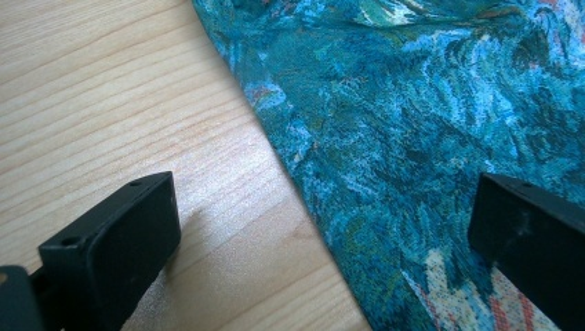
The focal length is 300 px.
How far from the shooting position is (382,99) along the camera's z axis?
0.371ft

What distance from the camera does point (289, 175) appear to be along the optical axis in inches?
4.21

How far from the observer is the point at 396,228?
0.311 feet

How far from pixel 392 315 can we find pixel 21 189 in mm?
130

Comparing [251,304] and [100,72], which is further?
[100,72]

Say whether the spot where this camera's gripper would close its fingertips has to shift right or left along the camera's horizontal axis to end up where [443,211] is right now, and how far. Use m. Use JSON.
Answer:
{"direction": "right", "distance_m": 0.040}

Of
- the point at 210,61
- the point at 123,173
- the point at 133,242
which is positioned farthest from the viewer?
the point at 210,61

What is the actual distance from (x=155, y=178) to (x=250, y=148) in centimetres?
4.0

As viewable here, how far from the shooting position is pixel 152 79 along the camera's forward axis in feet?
0.414

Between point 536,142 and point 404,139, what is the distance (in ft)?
0.164

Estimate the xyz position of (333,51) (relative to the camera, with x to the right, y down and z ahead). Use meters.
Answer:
(0.016, -0.045, 0.118)

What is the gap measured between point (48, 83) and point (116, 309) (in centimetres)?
11.2

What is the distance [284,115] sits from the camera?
111 millimetres

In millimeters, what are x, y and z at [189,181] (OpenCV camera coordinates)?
(-37, 5, 106)

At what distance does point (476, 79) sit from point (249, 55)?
0.300 ft

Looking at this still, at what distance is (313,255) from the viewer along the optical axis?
0.095 meters

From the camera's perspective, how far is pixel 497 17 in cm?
12.6

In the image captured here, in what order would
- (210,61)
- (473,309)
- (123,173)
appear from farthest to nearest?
(210,61), (123,173), (473,309)

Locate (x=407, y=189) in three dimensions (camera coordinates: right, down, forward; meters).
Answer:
(0.039, 0.008, 0.101)

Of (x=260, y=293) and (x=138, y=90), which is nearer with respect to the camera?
(x=260, y=293)

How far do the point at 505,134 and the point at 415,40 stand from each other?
0.049 metres

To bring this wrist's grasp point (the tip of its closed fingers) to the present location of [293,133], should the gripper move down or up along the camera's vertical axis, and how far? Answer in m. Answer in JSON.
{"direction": "up", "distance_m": 0.019}

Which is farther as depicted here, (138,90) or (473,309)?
(138,90)

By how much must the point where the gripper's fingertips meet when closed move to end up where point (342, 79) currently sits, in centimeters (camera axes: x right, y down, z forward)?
(0.9, -4.1, 0.1)

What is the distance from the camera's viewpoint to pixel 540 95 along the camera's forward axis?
11.8 centimetres

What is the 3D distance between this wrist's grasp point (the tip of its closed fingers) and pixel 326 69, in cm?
4.5

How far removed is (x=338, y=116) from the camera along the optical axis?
11.0 centimetres
